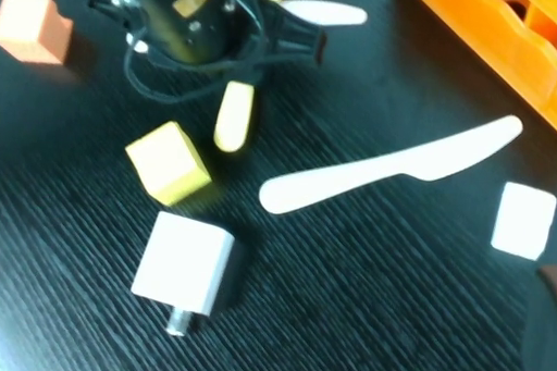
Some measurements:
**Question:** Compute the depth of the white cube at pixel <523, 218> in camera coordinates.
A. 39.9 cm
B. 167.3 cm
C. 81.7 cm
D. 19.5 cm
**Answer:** A.

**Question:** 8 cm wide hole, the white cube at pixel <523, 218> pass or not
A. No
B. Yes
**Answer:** B.

